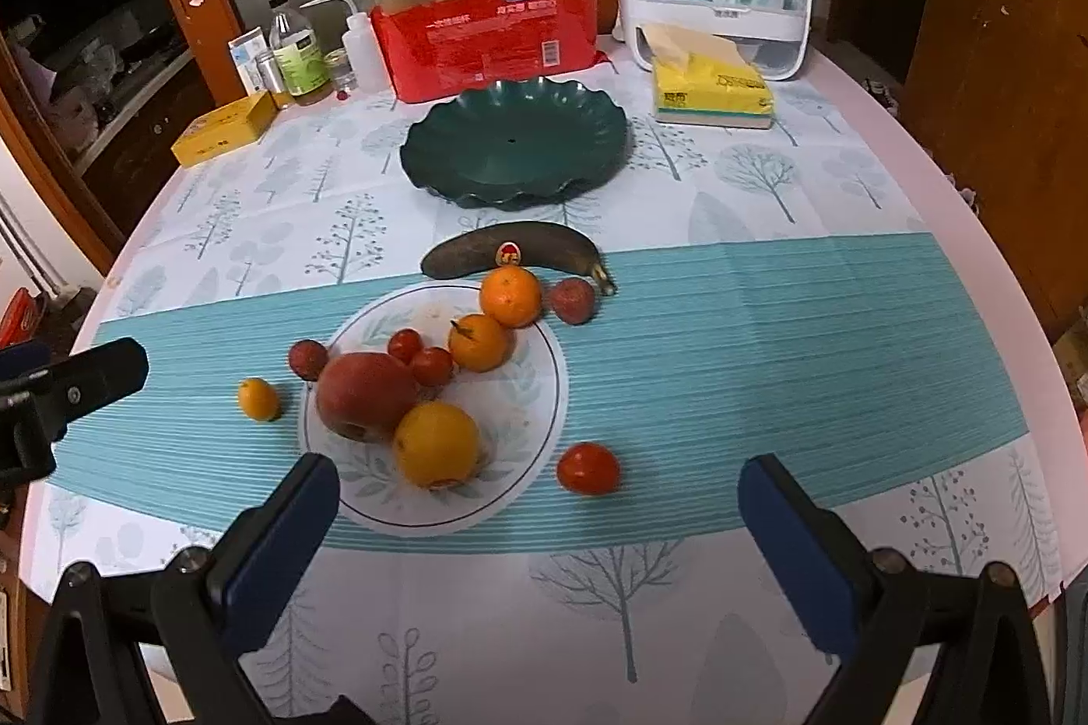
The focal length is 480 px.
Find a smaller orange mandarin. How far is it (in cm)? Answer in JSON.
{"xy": [480, 342], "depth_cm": 31.3}
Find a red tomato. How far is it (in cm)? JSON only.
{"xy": [588, 467], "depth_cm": 25.9}
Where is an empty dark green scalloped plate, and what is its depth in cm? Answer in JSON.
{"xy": [513, 145], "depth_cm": 48.7}
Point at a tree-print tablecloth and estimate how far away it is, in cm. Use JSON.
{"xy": [771, 342], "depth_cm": 31.9}
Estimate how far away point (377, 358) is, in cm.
28.7
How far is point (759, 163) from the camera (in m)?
0.44
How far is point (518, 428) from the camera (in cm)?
30.6
